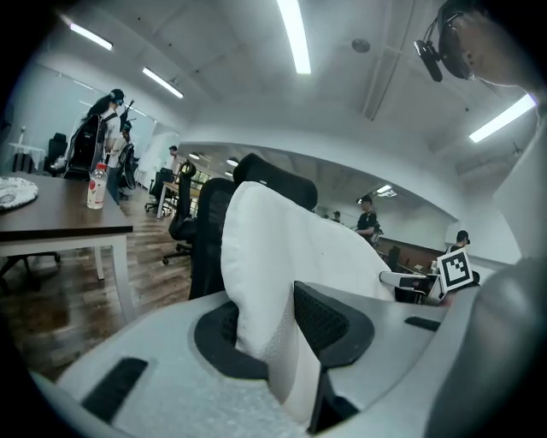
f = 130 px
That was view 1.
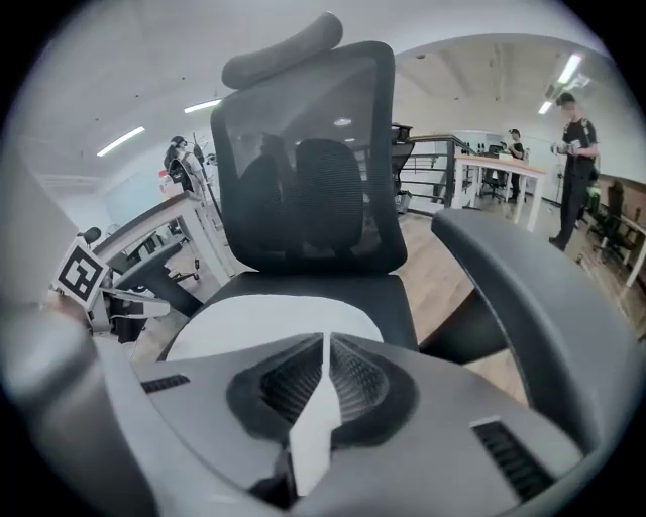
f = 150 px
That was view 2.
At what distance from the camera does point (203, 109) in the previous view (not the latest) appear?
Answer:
315 cm
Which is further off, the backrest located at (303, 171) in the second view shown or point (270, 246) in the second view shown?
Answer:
point (270, 246) in the second view shown
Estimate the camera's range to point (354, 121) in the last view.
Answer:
23 cm
